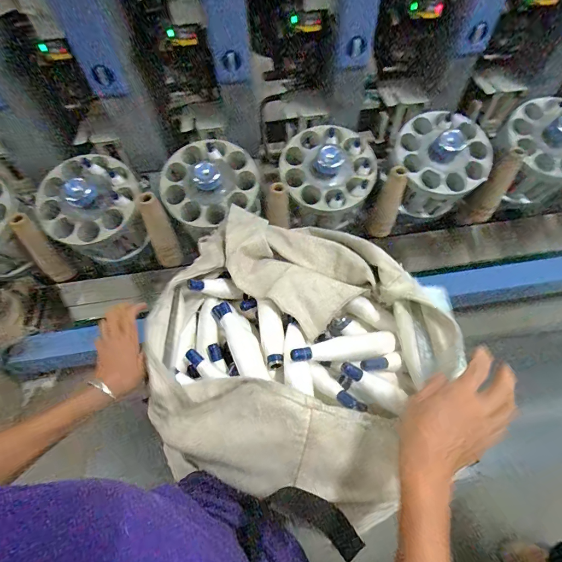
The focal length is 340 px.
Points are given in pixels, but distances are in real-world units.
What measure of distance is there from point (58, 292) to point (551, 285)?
1955 millimetres

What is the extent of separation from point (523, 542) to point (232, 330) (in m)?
1.232

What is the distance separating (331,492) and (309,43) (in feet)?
3.234

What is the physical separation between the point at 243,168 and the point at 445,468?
2.534ft

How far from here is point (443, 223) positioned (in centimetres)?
139.0

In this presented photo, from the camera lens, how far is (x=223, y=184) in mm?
855

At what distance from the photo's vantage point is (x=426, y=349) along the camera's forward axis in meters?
0.508

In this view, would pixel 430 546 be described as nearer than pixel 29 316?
Yes

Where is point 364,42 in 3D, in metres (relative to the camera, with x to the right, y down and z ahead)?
(0.216, -0.617, 0.876)

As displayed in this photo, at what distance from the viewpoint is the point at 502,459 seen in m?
1.312

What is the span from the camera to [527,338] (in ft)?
4.917

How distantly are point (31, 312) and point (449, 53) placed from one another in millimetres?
1649

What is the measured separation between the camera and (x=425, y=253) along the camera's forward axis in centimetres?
149.5

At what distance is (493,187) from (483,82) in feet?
1.034

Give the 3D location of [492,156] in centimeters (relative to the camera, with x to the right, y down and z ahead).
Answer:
(55.8, -32.8, 89.0)

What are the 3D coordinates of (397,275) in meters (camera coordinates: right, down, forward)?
(0.195, -0.010, 0.565)

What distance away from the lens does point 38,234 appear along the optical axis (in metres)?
0.841

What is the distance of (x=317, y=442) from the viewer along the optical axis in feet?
1.383

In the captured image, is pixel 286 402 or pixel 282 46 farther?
pixel 282 46

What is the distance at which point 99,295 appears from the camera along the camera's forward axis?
1.381 metres

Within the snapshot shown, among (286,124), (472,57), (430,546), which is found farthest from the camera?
(286,124)

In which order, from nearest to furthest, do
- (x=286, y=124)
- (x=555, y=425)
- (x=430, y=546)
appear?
(x=430, y=546) < (x=286, y=124) < (x=555, y=425)
